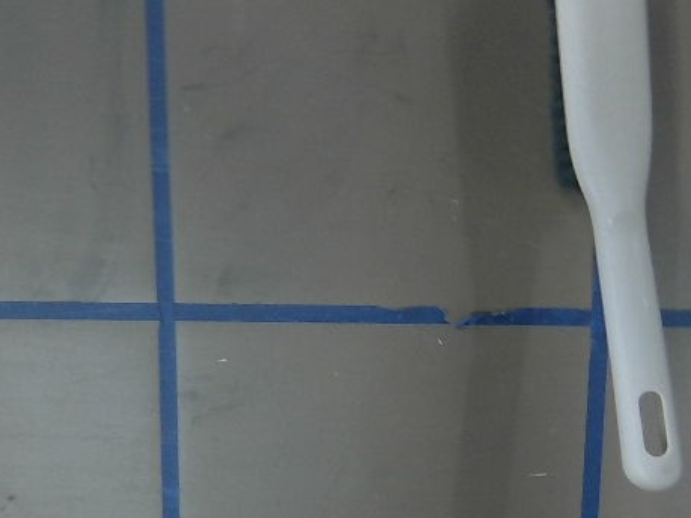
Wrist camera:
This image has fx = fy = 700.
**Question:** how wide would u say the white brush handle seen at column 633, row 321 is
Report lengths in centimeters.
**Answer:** 2.3 cm wide.

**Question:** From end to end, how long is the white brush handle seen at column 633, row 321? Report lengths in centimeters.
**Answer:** Somewhere around 12.2 cm.

